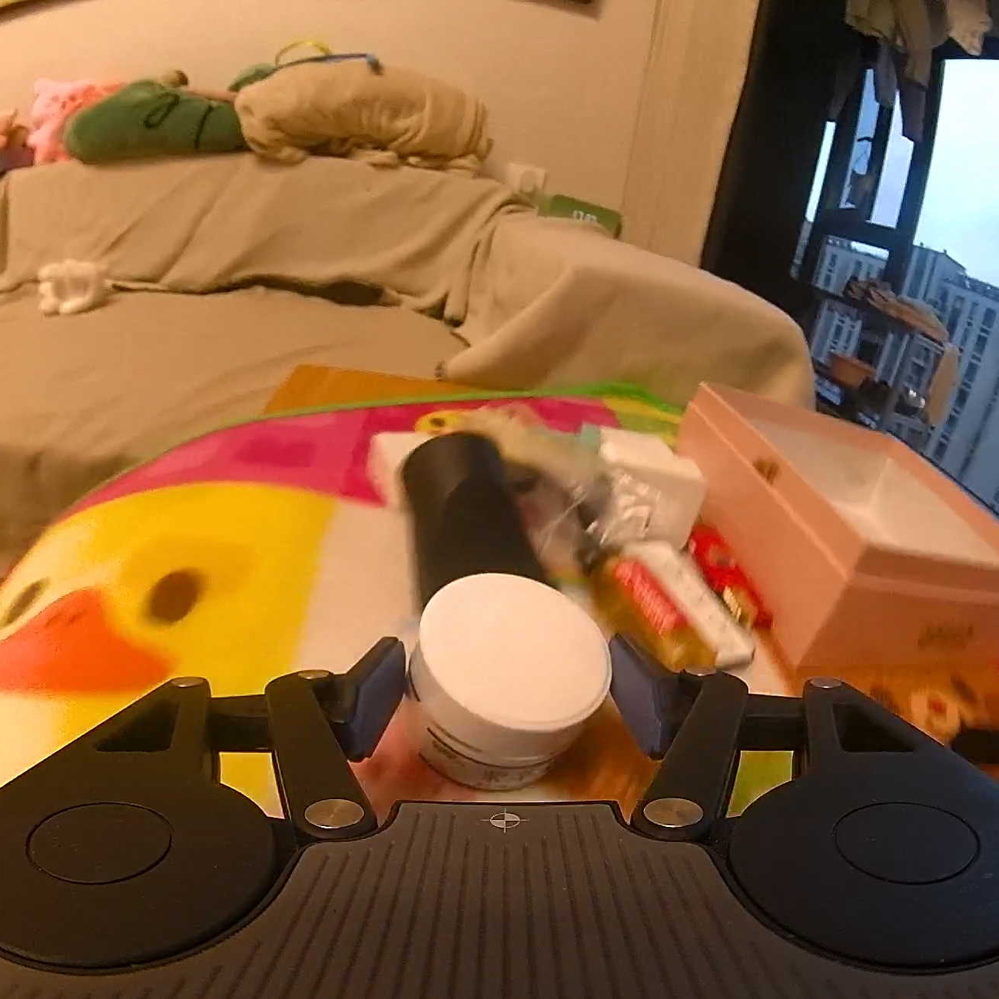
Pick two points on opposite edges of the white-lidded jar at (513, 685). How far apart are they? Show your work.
True size: about 4.7 cm
Edge pixels: (410, 660), (598, 707)
Size in pixels = sqrt((598 - 410)^2 + (707 - 660)^2) = 194 px
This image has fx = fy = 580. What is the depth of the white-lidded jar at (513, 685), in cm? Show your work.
Depth = focal length * true size / size in pixels = 580 * 4.7 / 194 = 14.1 cm
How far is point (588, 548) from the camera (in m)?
0.237
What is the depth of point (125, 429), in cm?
46.3
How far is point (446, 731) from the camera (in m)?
0.131
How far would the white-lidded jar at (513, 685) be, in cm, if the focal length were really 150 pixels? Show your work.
Depth = focal length * true size / size in pixels = 150 * 4.7 / 194 = 3.6 cm
